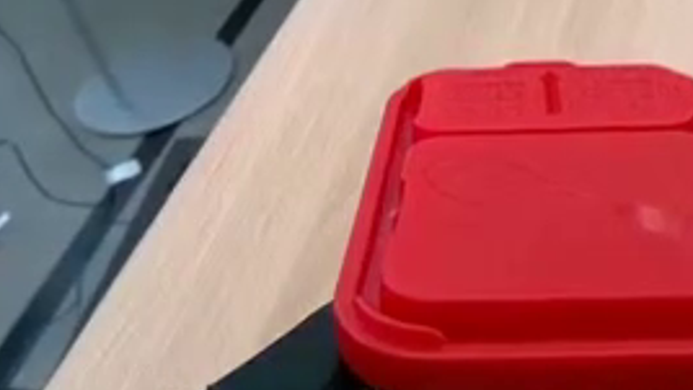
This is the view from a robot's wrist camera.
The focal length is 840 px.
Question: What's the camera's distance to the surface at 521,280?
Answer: 7.7 cm.

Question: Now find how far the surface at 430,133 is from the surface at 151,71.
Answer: 227.6 cm.

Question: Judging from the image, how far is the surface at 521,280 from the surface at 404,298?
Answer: 1.1 cm.

